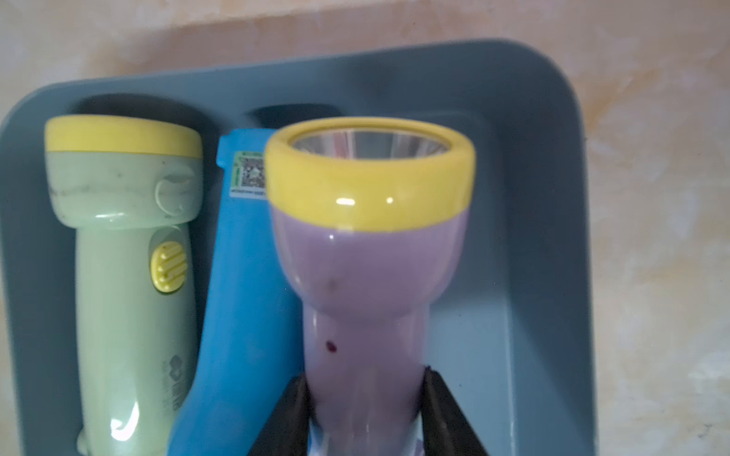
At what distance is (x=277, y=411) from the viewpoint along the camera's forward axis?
0.261 ft

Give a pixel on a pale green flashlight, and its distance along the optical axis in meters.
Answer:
(125,308), 0.107 meters

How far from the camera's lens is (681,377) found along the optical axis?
0.131m

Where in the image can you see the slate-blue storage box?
[534,285]

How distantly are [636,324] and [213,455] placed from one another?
163mm

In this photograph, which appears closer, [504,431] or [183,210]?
[183,210]

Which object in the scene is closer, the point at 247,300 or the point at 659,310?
the point at 247,300

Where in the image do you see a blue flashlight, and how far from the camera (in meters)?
(240, 333), 0.097 meters

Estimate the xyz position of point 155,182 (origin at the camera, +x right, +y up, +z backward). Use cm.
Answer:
(-6.9, 1.4, -10.3)

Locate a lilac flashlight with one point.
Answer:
[361,285]

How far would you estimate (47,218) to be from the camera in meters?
0.111

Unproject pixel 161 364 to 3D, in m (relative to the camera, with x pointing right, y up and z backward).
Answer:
(-0.073, -0.045, -0.113)

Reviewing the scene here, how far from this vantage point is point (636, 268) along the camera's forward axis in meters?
0.129

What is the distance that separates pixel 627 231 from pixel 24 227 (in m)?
0.226

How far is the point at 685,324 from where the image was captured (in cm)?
13.0

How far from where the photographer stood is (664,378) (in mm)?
132

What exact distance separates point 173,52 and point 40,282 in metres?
0.099

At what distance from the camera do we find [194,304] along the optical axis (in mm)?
126

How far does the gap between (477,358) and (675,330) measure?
8.3cm

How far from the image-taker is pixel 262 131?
10.2 cm
